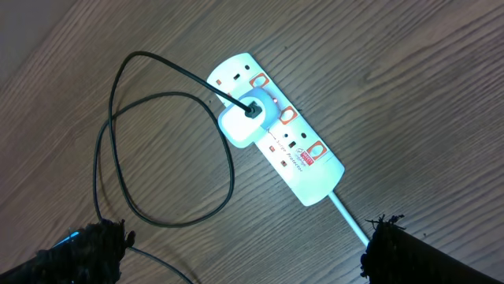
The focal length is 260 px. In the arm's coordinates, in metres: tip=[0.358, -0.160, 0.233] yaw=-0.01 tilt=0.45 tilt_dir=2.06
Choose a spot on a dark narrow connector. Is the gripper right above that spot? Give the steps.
Dark narrow connector: at (256, 110)
Spot straight below the gripper: (291, 163)
Gap right in the picture ≈ -0.035 m
Gap up in the picture ≈ 0.062 m
Picture right, in the arm's axes = (cos(yaw), sin(yaw)) = (cos(-0.01), sin(-0.01)) = (1.000, -0.010)
Picture up, in the arm's axes = (-sin(yaw), cos(yaw)) = (0.010, 1.000)
Move = gap right * picture right + gap up * picture up = -0.035 * (1.000, -0.010) + 0.062 * (0.010, 1.000) = (-0.034, 0.062) m
Target = tip + move = (0.358, -0.160) + (-0.034, 0.062) = (0.324, -0.098) m
Length of the move = sqrt((-0.034)^2 + 0.062^2) = 0.071 m
Lined up (within 0.02 m)? 0.071 >= 0.02, so no
